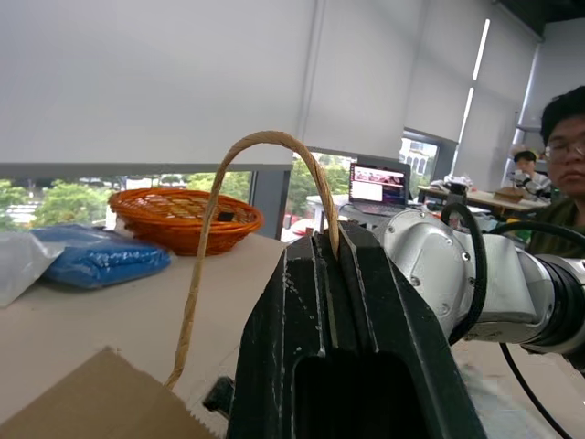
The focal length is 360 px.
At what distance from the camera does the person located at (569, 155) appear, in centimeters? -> 82.5
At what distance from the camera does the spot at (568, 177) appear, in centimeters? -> 83.9
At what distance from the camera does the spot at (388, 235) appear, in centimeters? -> 19.4
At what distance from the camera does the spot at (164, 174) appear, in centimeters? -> 101.6
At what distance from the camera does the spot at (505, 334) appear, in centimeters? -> 21.5
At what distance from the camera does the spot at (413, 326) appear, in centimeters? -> 6.1
